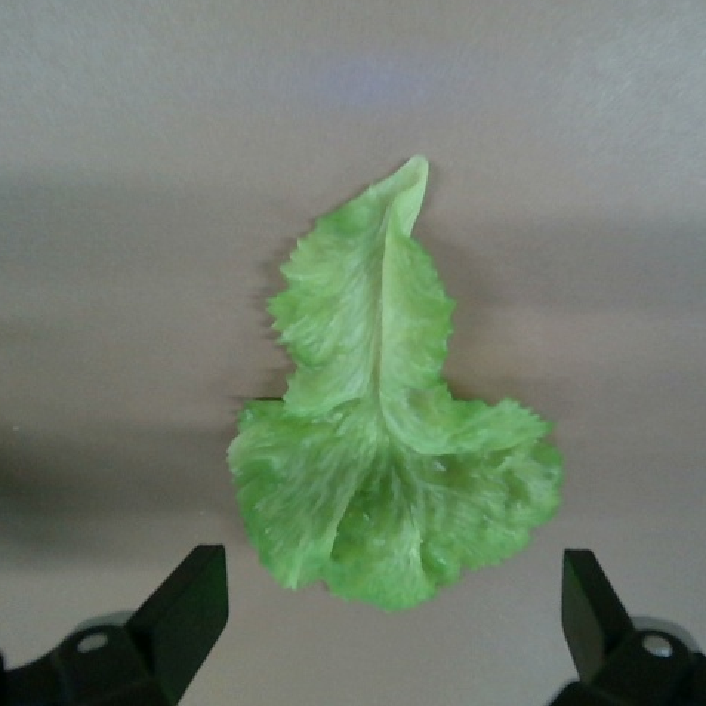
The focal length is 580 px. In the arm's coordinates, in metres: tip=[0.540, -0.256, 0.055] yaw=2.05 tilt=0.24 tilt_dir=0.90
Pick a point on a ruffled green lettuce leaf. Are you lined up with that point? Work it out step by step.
Ruffled green lettuce leaf: at (382, 441)
Where the gripper would land: (392, 468)
Error right in the image ≈ -0.004 m
Error up in the image ≈ 0.012 m
Image right, in the arm's axes = (cos(yaw), sin(yaw)) = (cos(2.05), sin(2.05)) = (-0.461, 0.887)
Image up, in the arm's axes = (-sin(yaw), cos(yaw)) = (-0.887, -0.461)
Move = error right × image right + error up × image up = -0.004 × (-0.461, 0.887) + 0.012 × (-0.887, -0.461) = (-0.009, -0.009) m
Target = tip + move = (0.540, -0.256) + (-0.009, -0.009) = (0.531, -0.265) m
Distance to move = √((-0.009)² + (-0.009)²) = 0.013 m
Lined up (within 0.02 m)? 0.013 < 0.02, so yes
